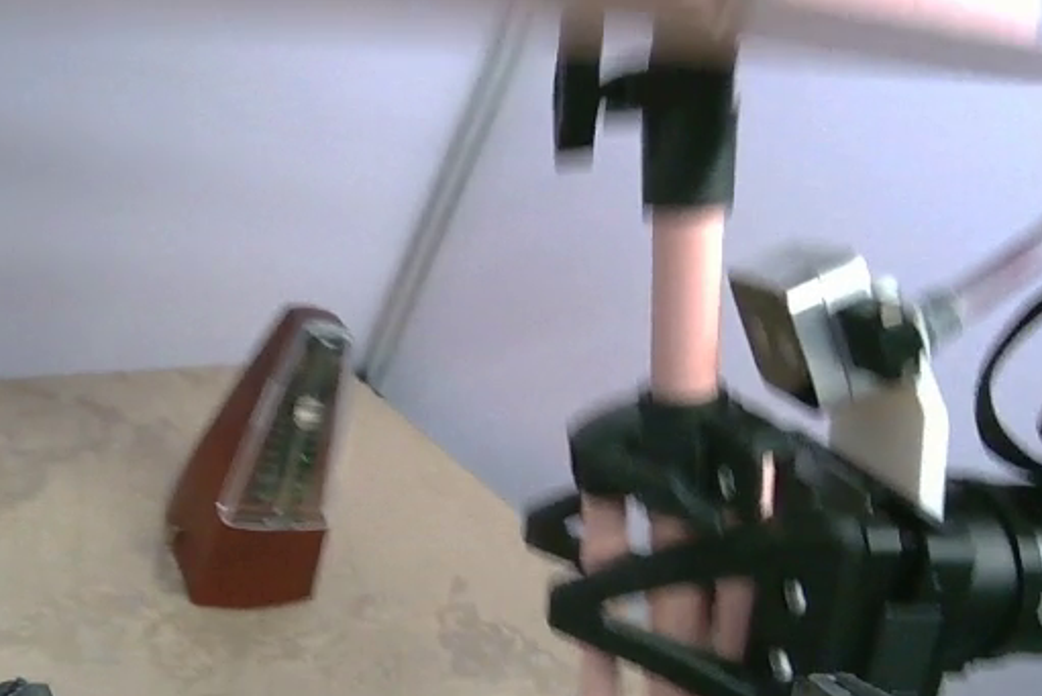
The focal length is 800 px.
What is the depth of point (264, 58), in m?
0.657
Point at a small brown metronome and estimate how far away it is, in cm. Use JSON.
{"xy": [247, 519], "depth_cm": 52.3}
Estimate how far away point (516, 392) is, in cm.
88.5
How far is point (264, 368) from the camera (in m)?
0.503
